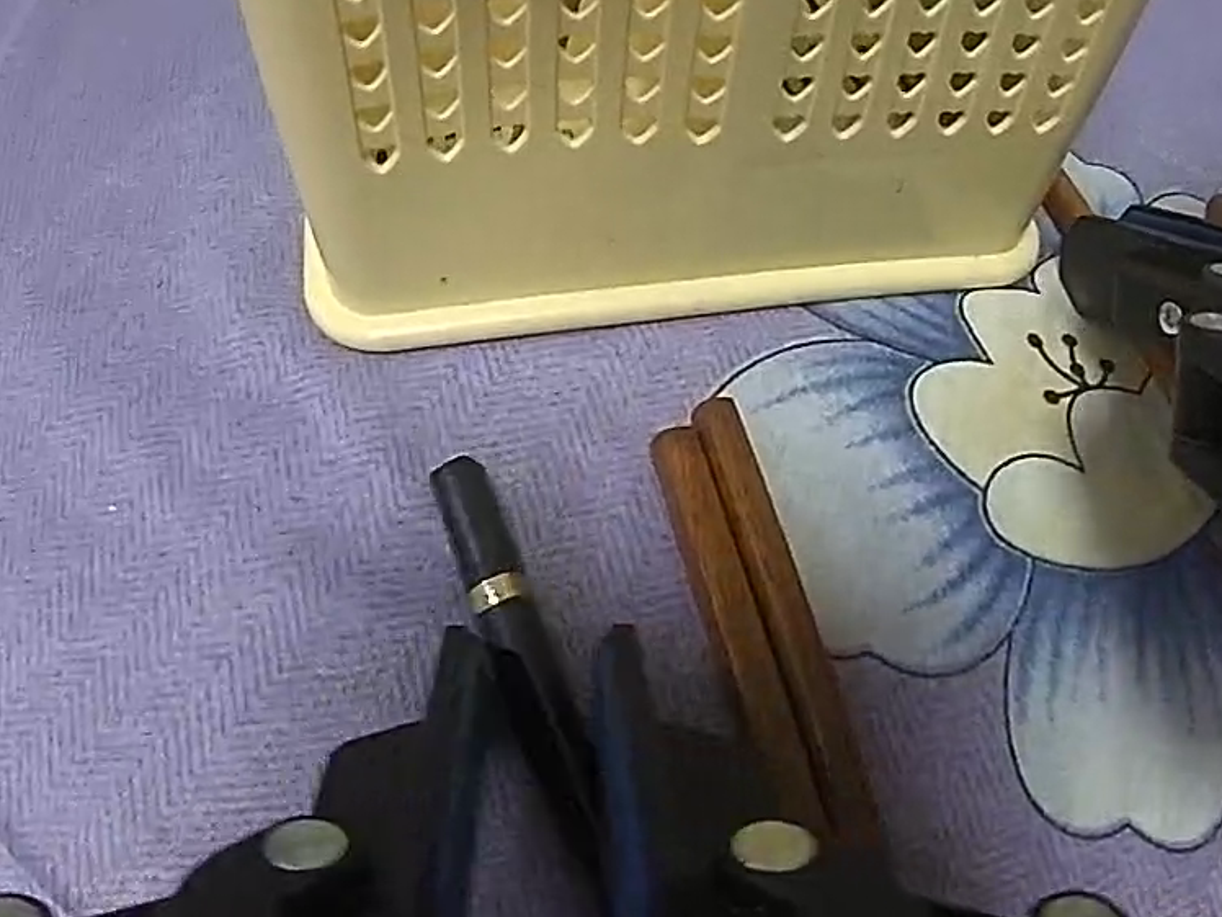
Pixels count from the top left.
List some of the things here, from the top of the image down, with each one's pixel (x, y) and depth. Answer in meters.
1. brown wooden chopstick: [742, 648], 0.127 m
2. brown wooden chopstick: [812, 690], 0.122 m

